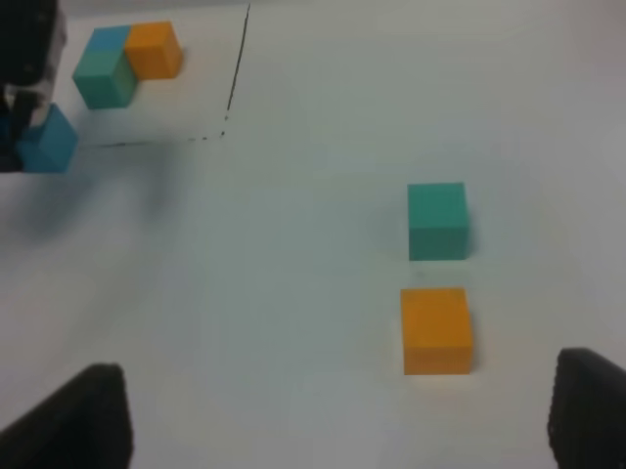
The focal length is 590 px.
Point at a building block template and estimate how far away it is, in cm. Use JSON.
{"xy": [118, 60], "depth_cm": 53.3}
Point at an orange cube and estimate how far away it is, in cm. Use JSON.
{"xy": [436, 330], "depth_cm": 34.8}
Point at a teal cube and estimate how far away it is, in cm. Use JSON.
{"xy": [438, 222], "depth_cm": 39.2}
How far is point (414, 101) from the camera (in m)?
0.521
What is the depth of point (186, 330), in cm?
40.3
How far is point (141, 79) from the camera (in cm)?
57.0
